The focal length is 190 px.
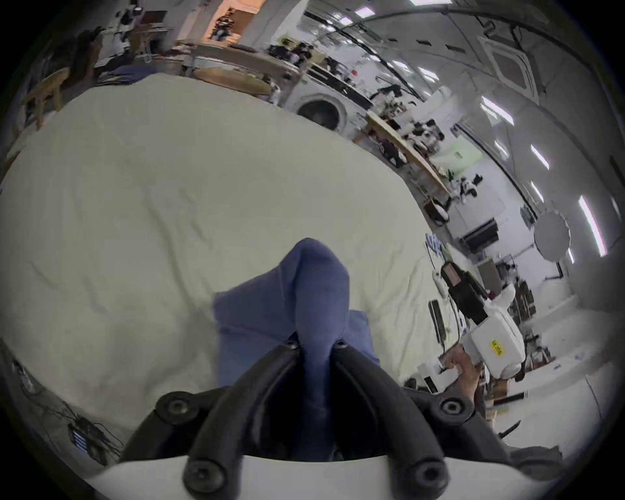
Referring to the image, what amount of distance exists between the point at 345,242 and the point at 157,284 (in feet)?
1.292

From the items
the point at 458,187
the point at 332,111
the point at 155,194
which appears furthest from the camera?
the point at 458,187

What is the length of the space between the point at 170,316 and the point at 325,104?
151.6cm

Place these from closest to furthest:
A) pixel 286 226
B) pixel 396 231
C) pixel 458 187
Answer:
pixel 286 226
pixel 396 231
pixel 458 187

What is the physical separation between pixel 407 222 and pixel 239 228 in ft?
2.524

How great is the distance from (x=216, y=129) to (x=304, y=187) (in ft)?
1.011

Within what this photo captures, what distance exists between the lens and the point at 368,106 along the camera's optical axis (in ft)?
3.635

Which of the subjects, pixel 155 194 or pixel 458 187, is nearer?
pixel 155 194

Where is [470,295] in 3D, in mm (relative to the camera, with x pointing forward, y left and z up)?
(223, -255, -72)

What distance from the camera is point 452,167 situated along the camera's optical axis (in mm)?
3677

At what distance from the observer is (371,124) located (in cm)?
125.1

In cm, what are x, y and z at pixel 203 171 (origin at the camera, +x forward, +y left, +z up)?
(31.5, 22.4, 16.2)

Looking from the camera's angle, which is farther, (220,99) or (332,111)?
(332,111)

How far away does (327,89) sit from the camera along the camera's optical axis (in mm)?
978

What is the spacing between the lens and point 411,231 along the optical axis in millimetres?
768

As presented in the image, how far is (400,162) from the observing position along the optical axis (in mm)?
3797

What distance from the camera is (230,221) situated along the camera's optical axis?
0.990 ft

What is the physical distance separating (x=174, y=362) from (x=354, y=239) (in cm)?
45.4

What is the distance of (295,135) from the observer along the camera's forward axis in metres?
0.628

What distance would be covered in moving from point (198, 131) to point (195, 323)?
460 mm

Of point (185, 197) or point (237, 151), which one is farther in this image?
point (237, 151)

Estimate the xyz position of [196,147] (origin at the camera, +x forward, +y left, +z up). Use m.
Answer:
(0.333, 0.271, 0.241)

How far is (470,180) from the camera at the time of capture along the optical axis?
282.5 cm
